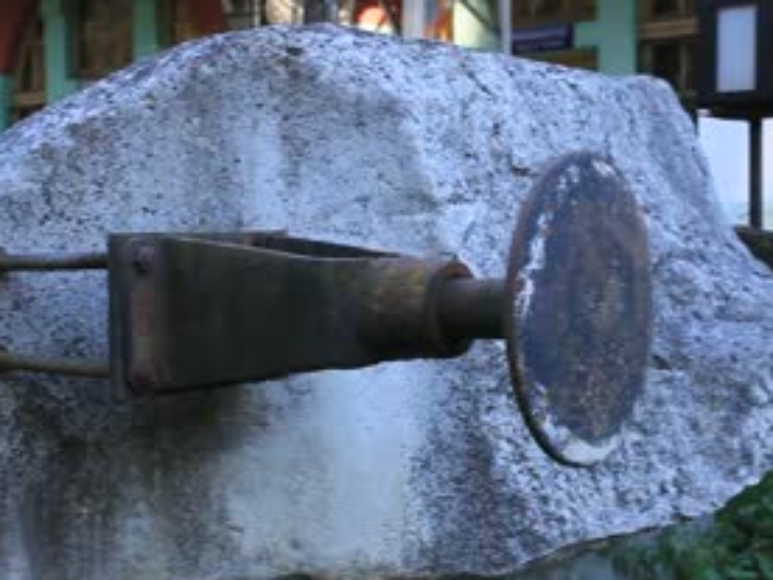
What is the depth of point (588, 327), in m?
1.609
